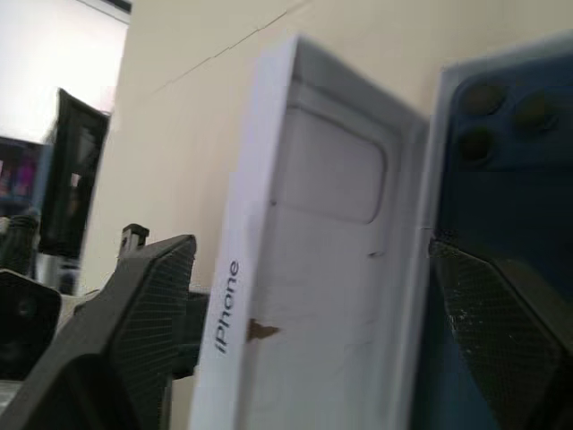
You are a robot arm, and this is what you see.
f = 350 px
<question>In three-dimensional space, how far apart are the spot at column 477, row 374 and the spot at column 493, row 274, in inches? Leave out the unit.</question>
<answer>1.0</answer>
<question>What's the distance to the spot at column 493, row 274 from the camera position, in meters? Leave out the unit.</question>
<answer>0.072</answer>
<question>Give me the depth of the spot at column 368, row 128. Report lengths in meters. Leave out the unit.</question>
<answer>0.136</answer>
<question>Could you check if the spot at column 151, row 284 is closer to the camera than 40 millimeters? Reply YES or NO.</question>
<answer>NO</answer>
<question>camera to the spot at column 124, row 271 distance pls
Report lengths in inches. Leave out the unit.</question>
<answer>2.8</answer>
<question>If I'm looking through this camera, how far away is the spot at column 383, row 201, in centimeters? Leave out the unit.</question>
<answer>14.0</answer>
